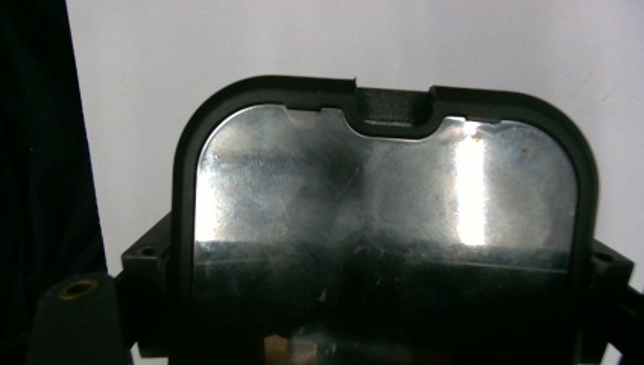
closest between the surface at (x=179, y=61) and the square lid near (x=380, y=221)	the square lid near (x=380, y=221)
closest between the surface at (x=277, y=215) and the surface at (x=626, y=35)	the surface at (x=277, y=215)
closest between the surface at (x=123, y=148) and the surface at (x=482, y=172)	the surface at (x=482, y=172)
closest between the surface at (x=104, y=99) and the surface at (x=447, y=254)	the surface at (x=447, y=254)
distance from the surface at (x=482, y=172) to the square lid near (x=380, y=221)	2cm
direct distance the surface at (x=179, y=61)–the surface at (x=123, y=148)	5cm
